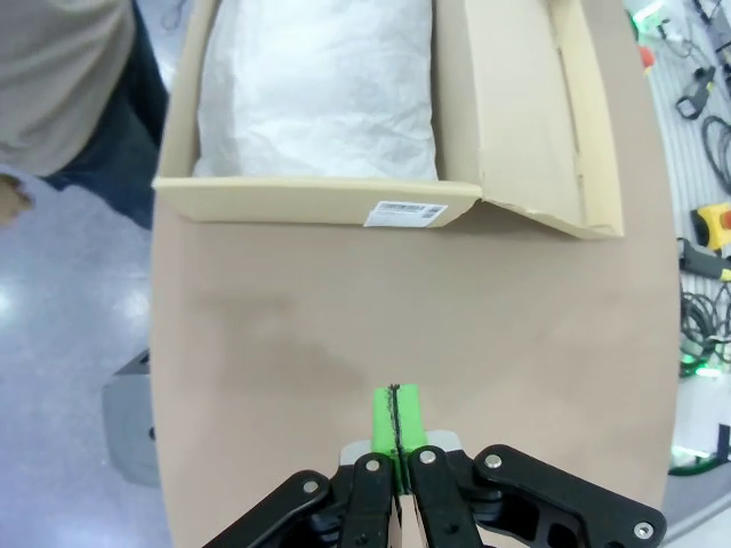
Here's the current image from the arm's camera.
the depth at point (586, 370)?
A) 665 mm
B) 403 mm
B
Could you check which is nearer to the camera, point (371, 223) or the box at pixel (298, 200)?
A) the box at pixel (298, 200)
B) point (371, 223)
A
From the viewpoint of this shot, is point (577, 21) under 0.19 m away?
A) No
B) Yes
A
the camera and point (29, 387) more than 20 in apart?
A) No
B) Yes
B
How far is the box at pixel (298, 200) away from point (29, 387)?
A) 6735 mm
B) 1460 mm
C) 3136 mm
B
